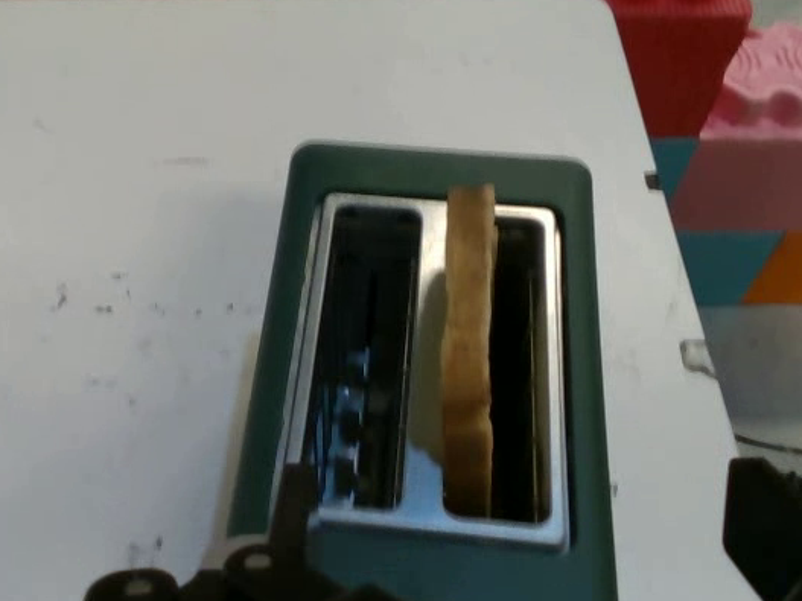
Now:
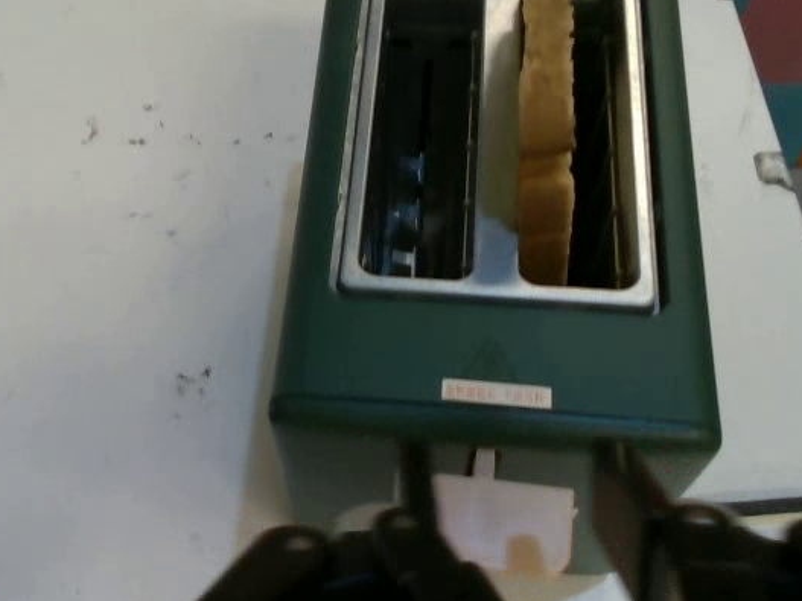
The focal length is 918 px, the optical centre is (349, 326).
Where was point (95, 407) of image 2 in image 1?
[47, 578]
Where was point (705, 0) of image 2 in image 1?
[637, 192]
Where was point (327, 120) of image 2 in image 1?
[276, 346]
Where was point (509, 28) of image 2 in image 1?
[440, 268]
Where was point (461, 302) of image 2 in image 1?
[392, 534]
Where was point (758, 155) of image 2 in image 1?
[684, 343]
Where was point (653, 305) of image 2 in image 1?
[564, 543]
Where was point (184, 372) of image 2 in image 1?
[136, 542]
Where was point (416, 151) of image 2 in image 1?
[363, 345]
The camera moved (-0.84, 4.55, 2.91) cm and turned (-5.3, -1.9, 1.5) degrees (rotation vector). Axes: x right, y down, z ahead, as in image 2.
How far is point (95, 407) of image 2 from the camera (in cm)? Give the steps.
Same point in image 1: (47, 578)
Lens distortion: small
Without the rotation = (47, 578) rotated by (5.3, 1.9, -1.5) degrees = (92, 494)
Parallax in y = 494 - 407 = 87 px
Pixels from centre = 494 - 326 = 168 px
Depth = (focal length * move down - pixels from centre * move ahead) / parallax = (918 * 4.55 - 168 * 2.91) / 87 = (4176.9 - 488.88) / 87 = 3688.02 / 87 = 42.4 cm
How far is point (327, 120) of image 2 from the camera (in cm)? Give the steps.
Same point in image 1: (276, 346)
Lens distortion: small
Without the rotation = (276, 346) rotated by (5.3, 1.9, -1.5) degrees = (306, 263)
Parallax in y = 263 - 120 = 143 px
Pixels from centre = 263 - 326 = -63 px
Depth = (focal length * move down - pixels from centre * move ahead) / parallax = (918 * 4.55 - (-63) * 2.91) / 143 = (4176.9 - (-183.33)) / 143 = 4360.23 / 143 = 30.5 cm
